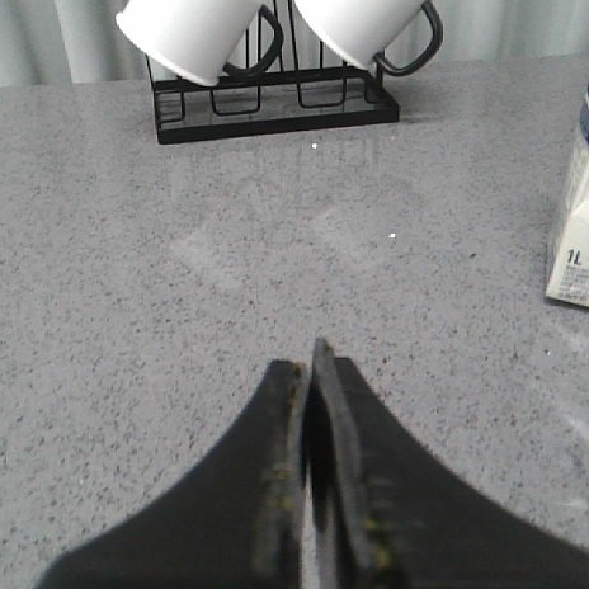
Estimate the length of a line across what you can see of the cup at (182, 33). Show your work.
True size ≈ 12.9 cm
Edge pixels: (123, 33), (282, 33)
Size in the image = 282 - 123 = 159 px
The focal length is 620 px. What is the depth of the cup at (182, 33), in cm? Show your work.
Distance = focal length * true size / size in the image = 620 * 12.9 / 159 = 50.3 cm
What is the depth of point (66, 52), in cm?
67.8
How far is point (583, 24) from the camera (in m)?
0.734
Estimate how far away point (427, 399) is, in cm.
30.9
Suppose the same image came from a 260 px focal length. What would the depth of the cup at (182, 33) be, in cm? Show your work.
Distance = focal length * true size / size in the image = 260 * 12.9 / 159 = 21.1 cm
